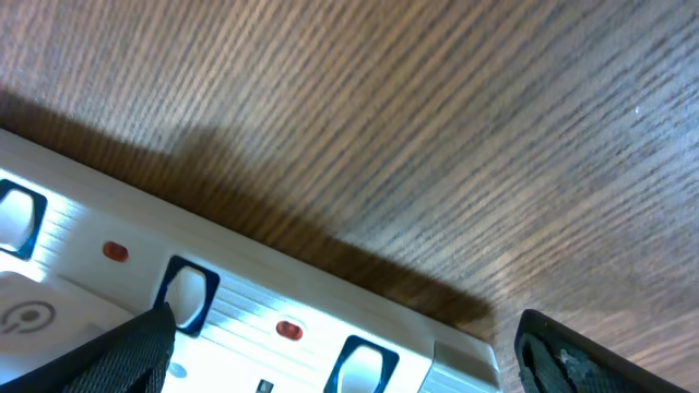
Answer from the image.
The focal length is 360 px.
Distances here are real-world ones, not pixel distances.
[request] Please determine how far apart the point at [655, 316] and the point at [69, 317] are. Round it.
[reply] 15 centimeters
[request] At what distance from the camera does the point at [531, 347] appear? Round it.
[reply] 9 centimeters
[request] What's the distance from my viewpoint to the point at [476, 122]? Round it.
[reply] 9 centimeters
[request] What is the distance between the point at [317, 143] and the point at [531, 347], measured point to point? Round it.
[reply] 8 centimeters
